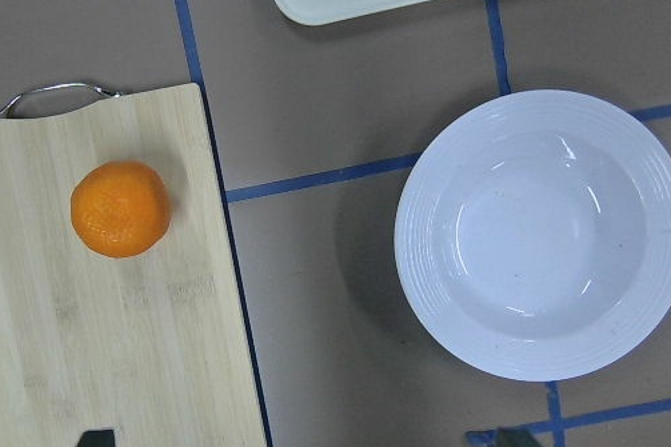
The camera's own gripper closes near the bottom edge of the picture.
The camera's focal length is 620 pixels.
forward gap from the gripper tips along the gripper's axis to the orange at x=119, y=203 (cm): 28
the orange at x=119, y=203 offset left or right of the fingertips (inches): left 4
